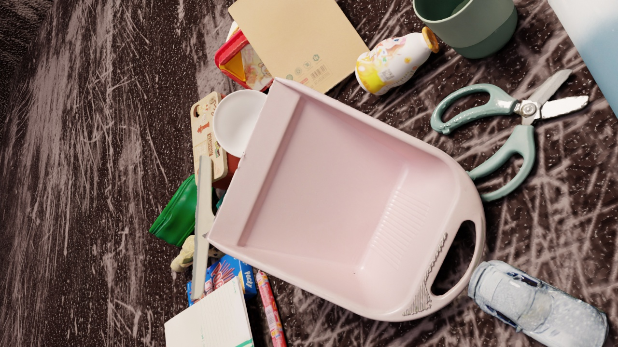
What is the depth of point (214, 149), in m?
0.794
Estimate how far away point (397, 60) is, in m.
0.556
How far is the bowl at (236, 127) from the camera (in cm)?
77.3
